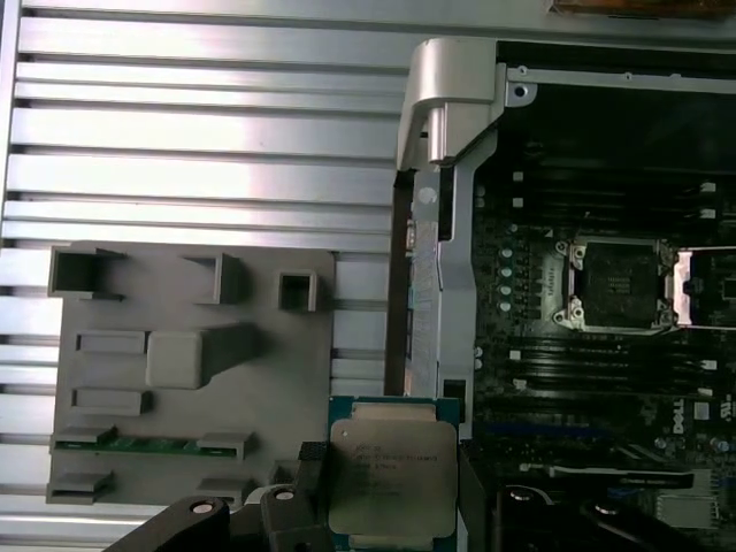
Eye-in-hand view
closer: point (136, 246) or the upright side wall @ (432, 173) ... the upright side wall @ (432, 173)
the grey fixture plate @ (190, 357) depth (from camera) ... 23 cm
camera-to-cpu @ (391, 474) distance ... 15 cm
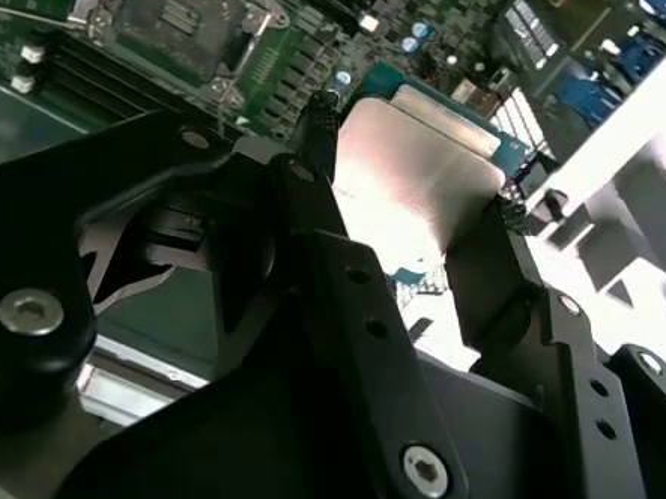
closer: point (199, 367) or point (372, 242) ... point (372, 242)
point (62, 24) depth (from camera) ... 31 cm
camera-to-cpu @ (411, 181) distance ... 14 cm
